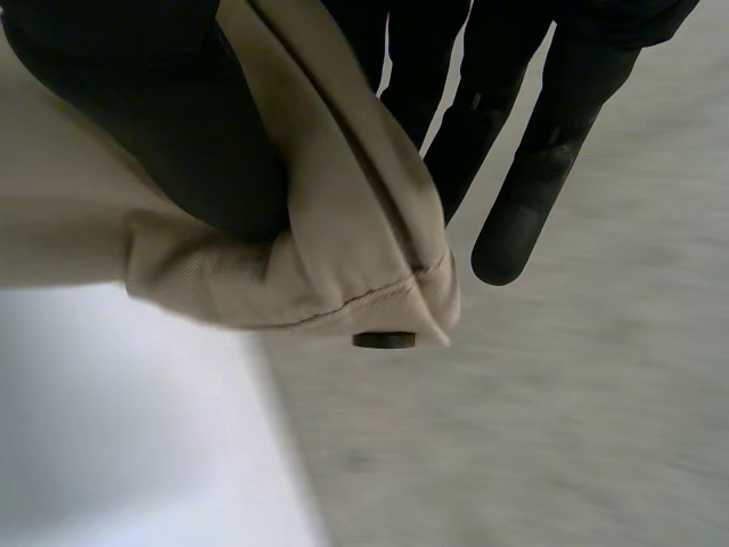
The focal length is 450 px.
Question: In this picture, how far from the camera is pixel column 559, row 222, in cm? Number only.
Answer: 49.3

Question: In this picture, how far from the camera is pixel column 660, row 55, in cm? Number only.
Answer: 49.7

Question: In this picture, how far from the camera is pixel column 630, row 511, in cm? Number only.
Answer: 41.8

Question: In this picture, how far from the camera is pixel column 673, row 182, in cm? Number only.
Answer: 46.7

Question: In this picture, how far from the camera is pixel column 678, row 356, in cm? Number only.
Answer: 43.3

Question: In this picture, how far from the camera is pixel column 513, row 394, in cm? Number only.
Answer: 46.7

